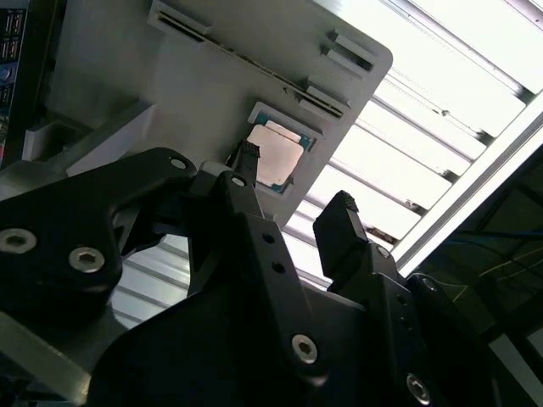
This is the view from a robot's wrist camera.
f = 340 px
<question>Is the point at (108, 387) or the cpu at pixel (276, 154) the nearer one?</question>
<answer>The point at (108, 387)</answer>
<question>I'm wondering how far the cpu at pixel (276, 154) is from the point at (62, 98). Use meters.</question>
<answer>About 0.171 meters</answer>
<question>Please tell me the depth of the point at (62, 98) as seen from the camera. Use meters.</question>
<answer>About 0.257 meters</answer>
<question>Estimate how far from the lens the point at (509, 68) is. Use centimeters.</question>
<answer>About 24.8 centimeters</answer>
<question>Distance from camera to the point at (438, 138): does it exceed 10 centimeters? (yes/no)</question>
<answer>Yes</answer>
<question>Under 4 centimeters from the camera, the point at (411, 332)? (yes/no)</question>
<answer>No</answer>
